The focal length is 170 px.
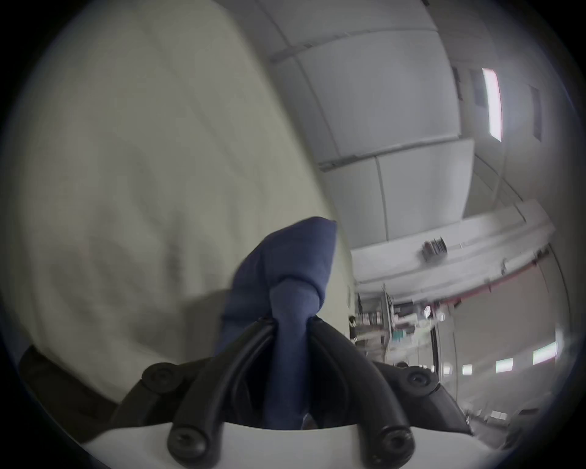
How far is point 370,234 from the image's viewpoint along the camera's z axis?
1.928m

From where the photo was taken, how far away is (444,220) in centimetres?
159.6

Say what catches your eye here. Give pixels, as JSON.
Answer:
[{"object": "blue cloth", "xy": [284, 263]}]

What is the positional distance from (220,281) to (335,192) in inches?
59.91

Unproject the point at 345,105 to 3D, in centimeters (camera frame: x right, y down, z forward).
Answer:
(39.6, -97.4, 102.6)

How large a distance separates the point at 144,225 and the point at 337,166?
4.893 feet

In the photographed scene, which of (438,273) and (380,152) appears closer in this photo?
(380,152)

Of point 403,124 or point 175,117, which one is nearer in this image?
point 175,117

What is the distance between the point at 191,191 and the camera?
0.707 feet

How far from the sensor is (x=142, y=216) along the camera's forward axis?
146 mm

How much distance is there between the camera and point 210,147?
25.3cm

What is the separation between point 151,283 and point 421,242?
322.5cm

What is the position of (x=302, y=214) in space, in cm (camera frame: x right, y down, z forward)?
(3.2, -7.6, 62.6)

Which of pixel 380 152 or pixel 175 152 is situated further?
pixel 380 152

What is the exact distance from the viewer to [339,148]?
4.234 feet

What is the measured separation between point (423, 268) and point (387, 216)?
4.152 feet

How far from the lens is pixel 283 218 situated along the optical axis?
476 millimetres

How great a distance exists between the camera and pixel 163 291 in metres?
0.155
